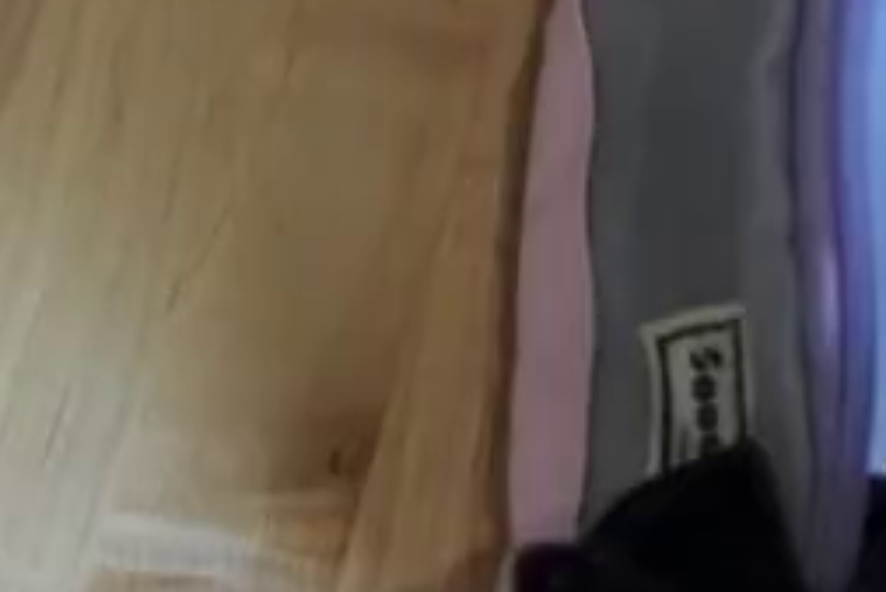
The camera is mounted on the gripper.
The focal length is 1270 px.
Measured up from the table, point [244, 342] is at 0.0 centimeters.
